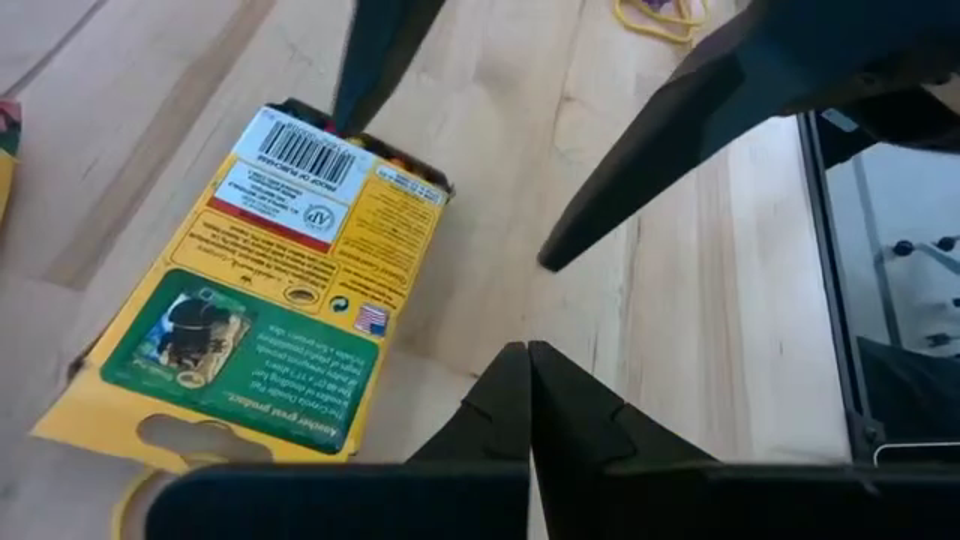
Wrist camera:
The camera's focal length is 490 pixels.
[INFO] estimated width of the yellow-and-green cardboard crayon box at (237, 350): 7.0 centimetres
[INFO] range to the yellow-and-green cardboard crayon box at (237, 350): 13.1 centimetres
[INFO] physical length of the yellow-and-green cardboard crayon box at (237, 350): 11.8 centimetres
